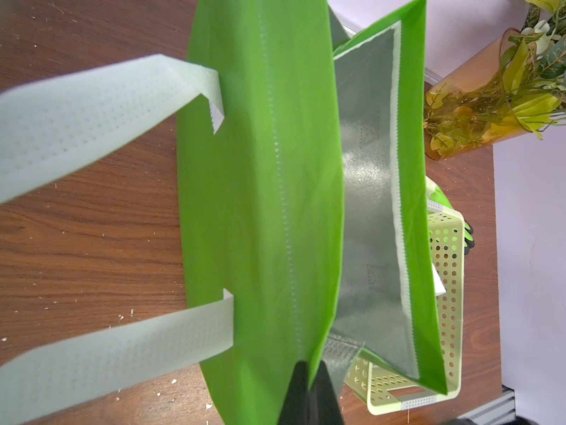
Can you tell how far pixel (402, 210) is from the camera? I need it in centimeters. Approx. 14.5 centimeters
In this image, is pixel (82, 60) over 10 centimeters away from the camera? Yes
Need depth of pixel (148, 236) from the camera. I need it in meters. Approx. 0.296 meters
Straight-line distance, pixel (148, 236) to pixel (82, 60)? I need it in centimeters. Approx. 19.6 centimeters
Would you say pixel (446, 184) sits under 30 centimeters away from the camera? No
